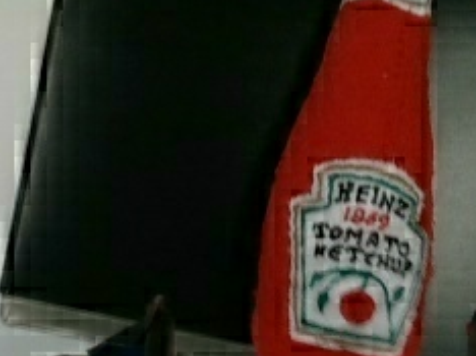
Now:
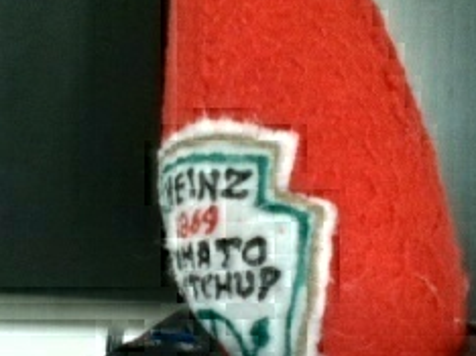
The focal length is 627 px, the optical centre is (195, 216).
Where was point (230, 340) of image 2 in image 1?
moved
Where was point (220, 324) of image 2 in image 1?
moved
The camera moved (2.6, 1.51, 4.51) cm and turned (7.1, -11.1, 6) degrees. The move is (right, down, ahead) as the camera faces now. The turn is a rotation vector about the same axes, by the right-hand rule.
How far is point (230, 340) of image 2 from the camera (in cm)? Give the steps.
Same point in image 1: it moved, so can't triangulate
Depth by eye ≈ 13.6 cm
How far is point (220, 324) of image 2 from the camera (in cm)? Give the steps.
Same point in image 1: it moved, so can't triangulate
Depth by eye ≈ 13.6 cm
